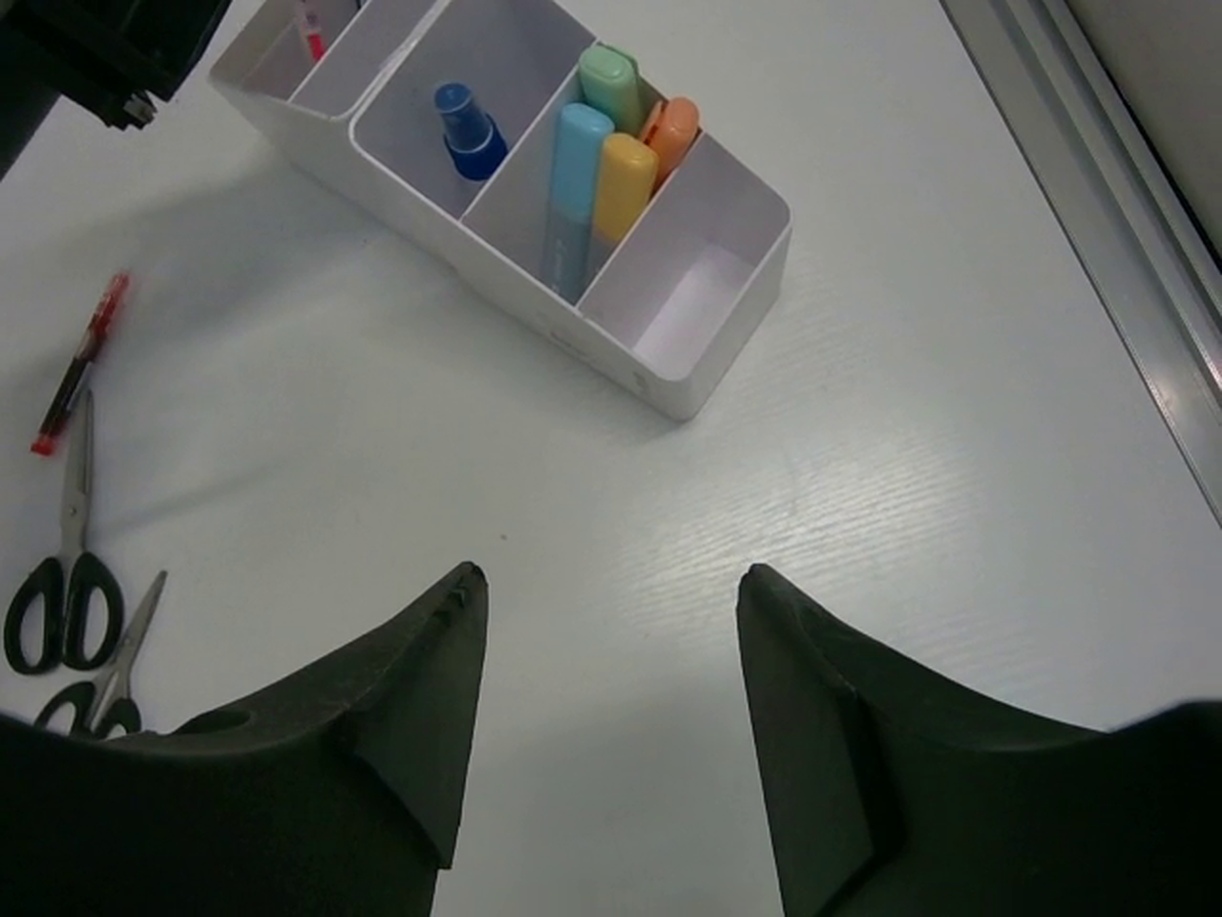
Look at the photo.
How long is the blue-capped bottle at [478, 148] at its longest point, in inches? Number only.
1.5
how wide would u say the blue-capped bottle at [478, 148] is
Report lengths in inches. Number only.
0.8
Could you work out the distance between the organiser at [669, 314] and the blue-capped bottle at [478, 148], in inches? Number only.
5.0
